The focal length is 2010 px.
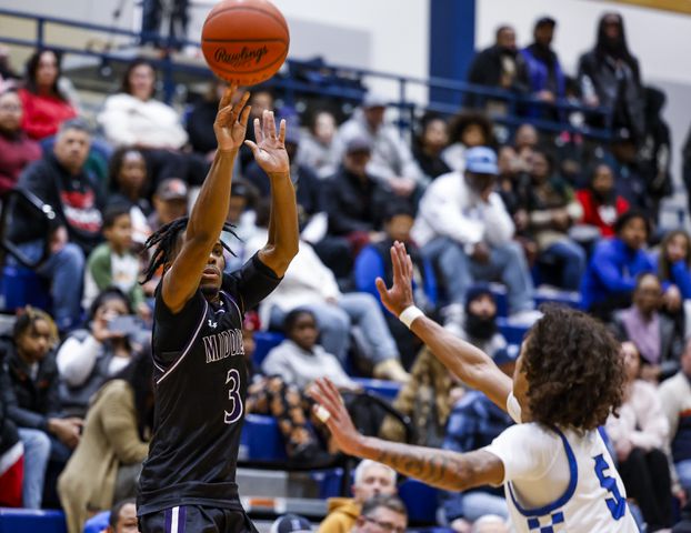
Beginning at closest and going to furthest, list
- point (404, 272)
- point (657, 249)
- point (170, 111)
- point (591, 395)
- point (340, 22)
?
point (591, 395) < point (404, 272) < point (170, 111) < point (657, 249) < point (340, 22)

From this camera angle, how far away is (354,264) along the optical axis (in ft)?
50.7

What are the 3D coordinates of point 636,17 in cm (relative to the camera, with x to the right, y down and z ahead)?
(371, -318, 2570)

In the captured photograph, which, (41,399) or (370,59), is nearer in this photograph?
(41,399)

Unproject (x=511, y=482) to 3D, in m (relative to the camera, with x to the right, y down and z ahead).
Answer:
(0.47, 0.62, 5.75)

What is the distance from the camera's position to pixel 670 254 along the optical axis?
55.3 feet

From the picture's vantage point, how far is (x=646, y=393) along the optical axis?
13124mm

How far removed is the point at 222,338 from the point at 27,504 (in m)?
4.47

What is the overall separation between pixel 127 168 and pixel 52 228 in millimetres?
1306

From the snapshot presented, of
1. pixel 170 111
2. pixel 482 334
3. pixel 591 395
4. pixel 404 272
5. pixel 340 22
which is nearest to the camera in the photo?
pixel 591 395

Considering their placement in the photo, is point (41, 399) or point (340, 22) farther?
point (340, 22)

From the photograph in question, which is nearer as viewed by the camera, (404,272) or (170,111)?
(404,272)

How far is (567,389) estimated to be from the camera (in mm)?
5797

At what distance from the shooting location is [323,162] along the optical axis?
17.6 metres

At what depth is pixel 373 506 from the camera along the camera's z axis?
32.0ft

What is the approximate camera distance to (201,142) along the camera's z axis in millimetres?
16475

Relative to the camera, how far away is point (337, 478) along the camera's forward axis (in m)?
11.8

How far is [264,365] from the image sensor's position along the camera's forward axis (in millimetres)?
12591

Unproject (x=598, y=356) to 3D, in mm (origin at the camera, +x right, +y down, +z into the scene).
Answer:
(733, 263, 5843)

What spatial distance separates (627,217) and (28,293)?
5.86 metres

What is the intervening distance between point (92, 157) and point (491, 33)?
11.2 metres

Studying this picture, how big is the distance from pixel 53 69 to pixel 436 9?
24.6 feet

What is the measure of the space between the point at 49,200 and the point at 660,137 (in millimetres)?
10076
